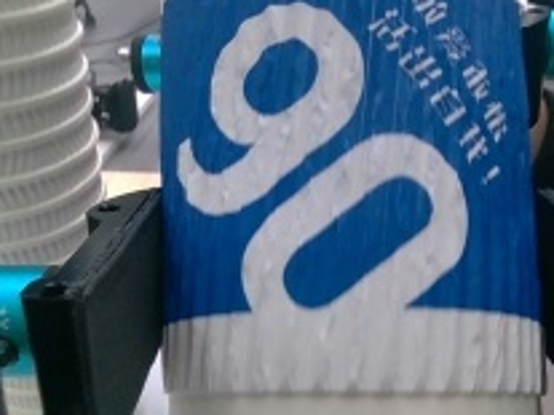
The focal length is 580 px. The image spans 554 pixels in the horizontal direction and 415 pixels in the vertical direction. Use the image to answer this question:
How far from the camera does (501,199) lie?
0.085 m

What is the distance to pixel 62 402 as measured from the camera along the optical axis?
0.075 metres

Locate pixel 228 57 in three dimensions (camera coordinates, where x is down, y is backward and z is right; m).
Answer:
(-0.023, -0.090, -0.007)

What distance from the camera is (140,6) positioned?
3.538 meters

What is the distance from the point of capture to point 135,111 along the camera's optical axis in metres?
2.160

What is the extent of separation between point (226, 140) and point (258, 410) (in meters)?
0.040

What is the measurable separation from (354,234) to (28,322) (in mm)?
44

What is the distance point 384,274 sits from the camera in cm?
8.0

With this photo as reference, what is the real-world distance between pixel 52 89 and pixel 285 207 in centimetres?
16.9

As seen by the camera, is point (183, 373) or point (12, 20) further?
point (12, 20)

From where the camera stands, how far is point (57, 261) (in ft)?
0.828

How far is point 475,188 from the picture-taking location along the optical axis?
8.3 centimetres

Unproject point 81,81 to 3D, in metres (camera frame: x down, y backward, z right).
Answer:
(-0.050, -0.234, -0.077)

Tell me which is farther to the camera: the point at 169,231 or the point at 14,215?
the point at 14,215

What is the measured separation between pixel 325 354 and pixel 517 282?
30 millimetres

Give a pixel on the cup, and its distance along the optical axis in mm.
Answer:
[349, 210], 82 mm

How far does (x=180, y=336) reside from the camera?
0.293ft

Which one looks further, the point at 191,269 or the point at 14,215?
the point at 14,215
